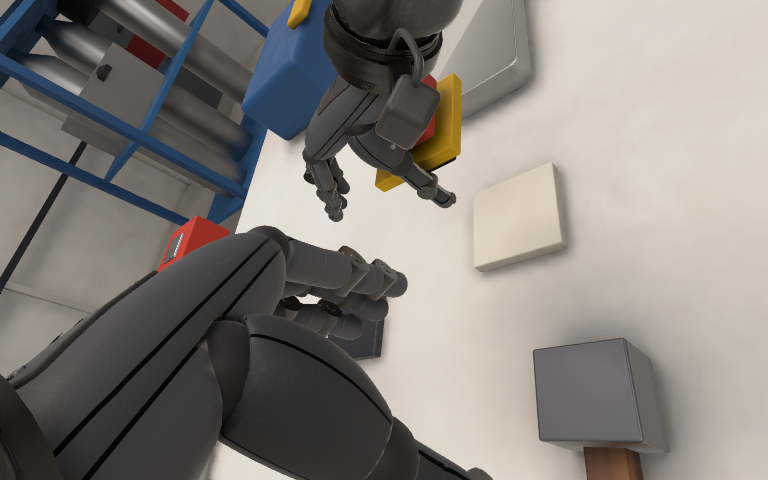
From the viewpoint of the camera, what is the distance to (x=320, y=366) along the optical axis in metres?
0.080

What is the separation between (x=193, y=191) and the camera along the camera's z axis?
5.065m

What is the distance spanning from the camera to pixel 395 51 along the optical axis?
0.708 ft

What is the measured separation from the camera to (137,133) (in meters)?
2.178

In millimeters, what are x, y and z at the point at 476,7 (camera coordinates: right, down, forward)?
(139, -348, 649)

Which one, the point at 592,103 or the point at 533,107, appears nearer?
the point at 592,103

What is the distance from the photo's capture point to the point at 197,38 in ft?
9.170

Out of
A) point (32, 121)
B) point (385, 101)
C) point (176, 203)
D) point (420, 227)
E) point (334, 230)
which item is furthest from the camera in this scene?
point (176, 203)

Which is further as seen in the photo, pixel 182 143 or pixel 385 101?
pixel 182 143

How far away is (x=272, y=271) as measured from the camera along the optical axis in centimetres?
10.2

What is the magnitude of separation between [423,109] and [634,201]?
0.269 m

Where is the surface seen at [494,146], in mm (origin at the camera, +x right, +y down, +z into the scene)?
(127, -108, 498)

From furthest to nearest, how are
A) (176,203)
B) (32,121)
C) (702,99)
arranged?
(176,203) → (32,121) → (702,99)

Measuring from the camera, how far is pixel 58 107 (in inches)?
87.92

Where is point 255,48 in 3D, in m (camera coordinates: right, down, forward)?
(-1.756, -2.616, 5.918)

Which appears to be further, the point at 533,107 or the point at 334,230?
the point at 334,230

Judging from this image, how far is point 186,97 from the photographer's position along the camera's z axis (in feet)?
9.061

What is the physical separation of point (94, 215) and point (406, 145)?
5.408 m

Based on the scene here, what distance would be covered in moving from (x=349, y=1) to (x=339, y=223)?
478mm

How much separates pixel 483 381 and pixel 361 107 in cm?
25.9

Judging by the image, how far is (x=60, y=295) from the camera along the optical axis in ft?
13.767

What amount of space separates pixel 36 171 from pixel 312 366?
18.216 feet
